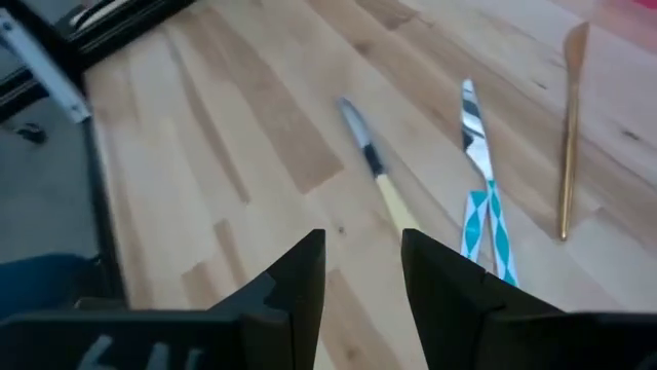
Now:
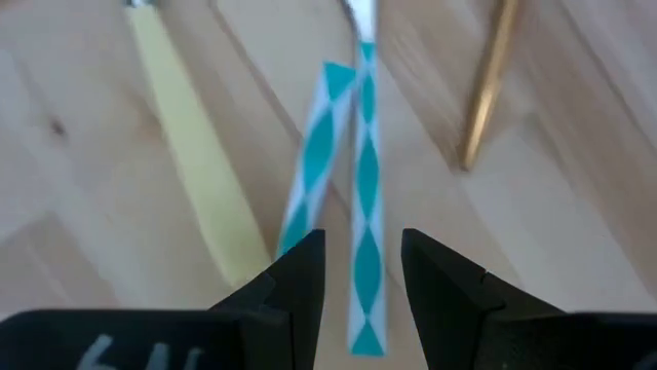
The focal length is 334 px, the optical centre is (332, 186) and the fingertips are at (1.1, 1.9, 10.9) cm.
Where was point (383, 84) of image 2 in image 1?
[503, 199]
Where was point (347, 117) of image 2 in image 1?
[486, 215]
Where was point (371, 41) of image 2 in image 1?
[492, 179]
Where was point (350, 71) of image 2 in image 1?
[484, 193]
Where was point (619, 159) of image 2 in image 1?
out of view
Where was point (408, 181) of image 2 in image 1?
[528, 248]
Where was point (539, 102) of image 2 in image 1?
[605, 201]
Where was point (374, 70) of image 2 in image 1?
[496, 192]
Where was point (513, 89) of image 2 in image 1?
[587, 198]
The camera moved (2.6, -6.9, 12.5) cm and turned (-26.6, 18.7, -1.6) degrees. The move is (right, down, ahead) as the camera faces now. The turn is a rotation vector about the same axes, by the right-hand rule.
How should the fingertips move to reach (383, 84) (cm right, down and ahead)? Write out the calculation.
Match in image 1: (503, 199)
Lens distortion: small
With the camera's turn undone = (503, 199) rotated by (26.6, -18.7, 1.6) degrees = (390, 44)
Shift in y = 44 - 84 = -40 px
Pixels from centre = 44 - 186 = -142 px
Depth = (focal length * move down - pixels from centre * move ahead) / shift = (334 * (-6.9) - (-142) * 12.5) / (-40) = (-2304.6 - (-1775)) / (-40) = -529.6 / (-40) = 13.2 cm
Right of the camera = (x - centre x) * depth / focal length = (383 - 332) * 13.2 / 334 = 2.0 cm
Down from the camera = (y - centre y) * depth / focal length = (84 - 186) * 13.2 / 334 = -4.0 cm
Offset = (right, down, depth) - fingertips = (2.0, -4.0, 13.2) - (1.1, 1.9, 10.9) = (0.9, -5.9, 2.3) cm
Between the fingers? no
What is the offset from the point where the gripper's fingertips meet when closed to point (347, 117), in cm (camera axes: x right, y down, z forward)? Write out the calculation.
Match in image 1: (486, 215)
Lens distortion: small
With the camera's turn undone = (486, 215) rotated by (26.6, -18.7, 1.6) degrees = (373, 60)
Shift in y = 60 - 117 = -57 px
Pixels from centre = 60 - 186 = -126 px
Depth = (focal length * move down - pixels from centre * move ahead) / shift = (334 * (-6.9) - (-126) * 12.5) / (-57) = (-2304.6 - (-1575)) / (-57) = -729.6 / (-57) = 12.8 cm
Right of the camera = (x - centre x) * depth / focal length = (347 - 332) * 12.8 / 334 = 0.6 cm
Down from the camera = (y - centre y) * depth / focal length = (117 - 186) * 12.8 / 334 = -2.6 cm
Offset = (right, down, depth) - fingertips = (0.6, -2.6, 12.8) - (1.1, 1.9, 10.9) = (-0.5, -4.5, 1.9) cm
Between the fingers? no
